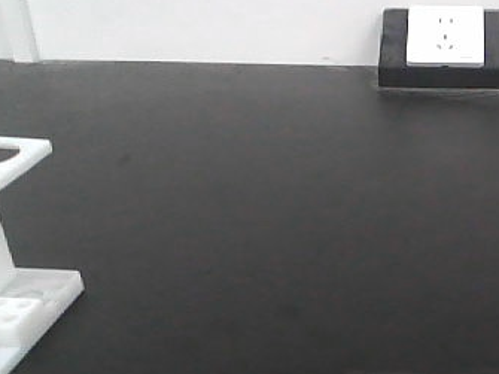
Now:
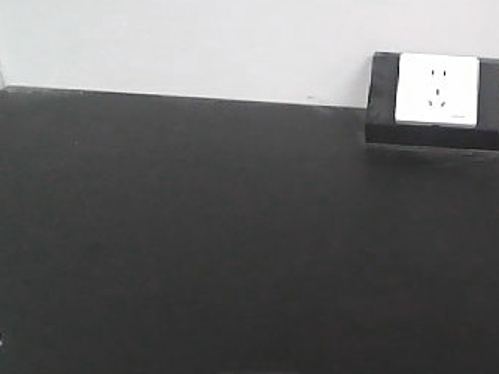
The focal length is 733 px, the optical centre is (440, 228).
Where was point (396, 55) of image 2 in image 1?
[405, 10]
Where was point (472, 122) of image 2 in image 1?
[480, 62]
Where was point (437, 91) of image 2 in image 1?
[444, 36]
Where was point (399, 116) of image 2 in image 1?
[410, 59]
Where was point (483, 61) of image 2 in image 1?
[487, 11]
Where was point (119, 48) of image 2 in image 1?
[147, 18]
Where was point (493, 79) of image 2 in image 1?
[498, 24]
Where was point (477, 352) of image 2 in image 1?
[494, 214]
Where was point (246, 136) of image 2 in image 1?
[266, 86]
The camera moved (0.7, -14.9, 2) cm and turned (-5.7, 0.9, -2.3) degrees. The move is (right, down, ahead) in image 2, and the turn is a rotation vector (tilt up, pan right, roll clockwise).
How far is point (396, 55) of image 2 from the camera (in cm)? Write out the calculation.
In image 1: (405, 10)
Lens distortion: small
Corrected for the turn = (405, 10) rotated by (5.7, -0.9, 2.3) degrees = (403, -74)
Parallax in y = -74 - 55 = -129 px
Pixels from centre = -74 - 228 = -302 px
Depth = (focal length * move down - pixels from centre * move ahead) / parallax = (733 * (-14.9) - (-302) * 2) / (-129) = (-10921.7 - (-604)) / (-129) = -10317.7 / (-129) = 80.0 cm
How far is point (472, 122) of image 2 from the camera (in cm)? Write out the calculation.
In image 1: (480, 62)
Lens distortion: small
Corrected for the turn = (480, 62) rotated by (5.7, -0.9, 2.3) degrees = (478, -15)
Parallax in y = -15 - 122 = -137 px
Pixels from centre = -15 - 228 = -243 px
Depth = (focal length * move down - pixels from centre * move ahead) / parallax = (733 * (-14.9) - (-243) * 2) / (-137) = (-10921.7 - (-486)) / (-137) = -10435.7 / (-137) = 76.2 cm
